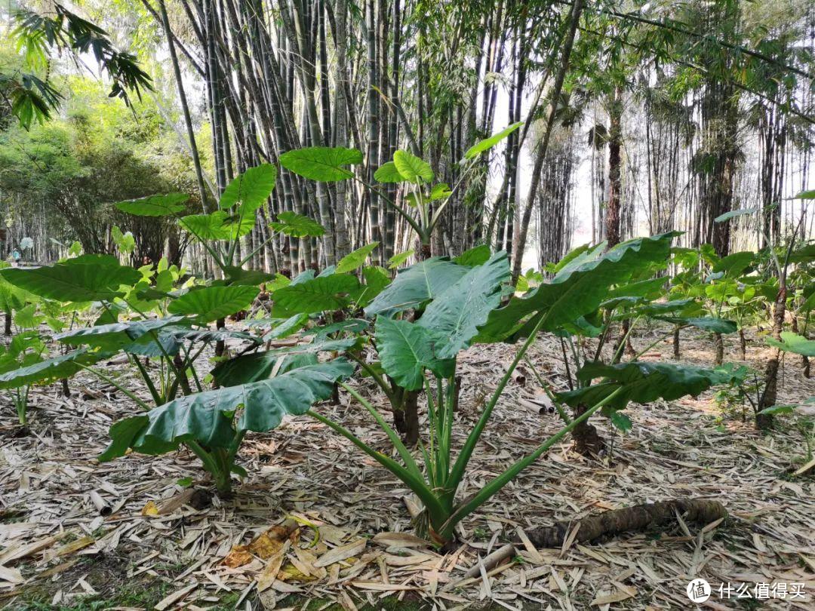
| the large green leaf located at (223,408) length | 2 feet |
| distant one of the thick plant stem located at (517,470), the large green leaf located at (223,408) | The thick plant stem |
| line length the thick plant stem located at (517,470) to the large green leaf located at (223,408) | 3 feet |
